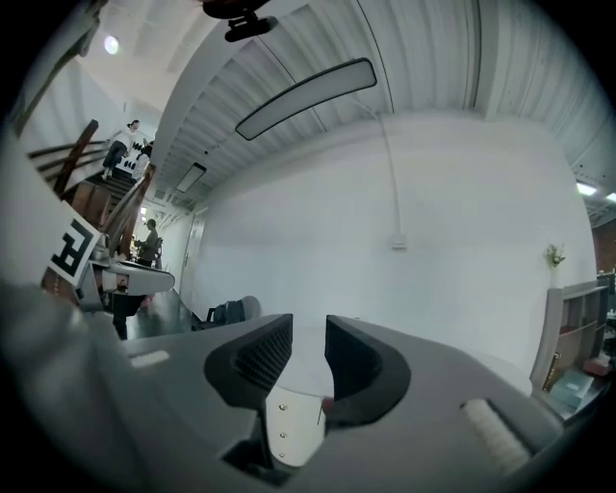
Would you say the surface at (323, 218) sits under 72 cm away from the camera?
No
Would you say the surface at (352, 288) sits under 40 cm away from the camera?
No
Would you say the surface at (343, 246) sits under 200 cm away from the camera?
Yes
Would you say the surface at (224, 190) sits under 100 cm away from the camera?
No
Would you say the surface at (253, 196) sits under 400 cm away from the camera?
Yes
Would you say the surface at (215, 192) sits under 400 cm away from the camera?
Yes
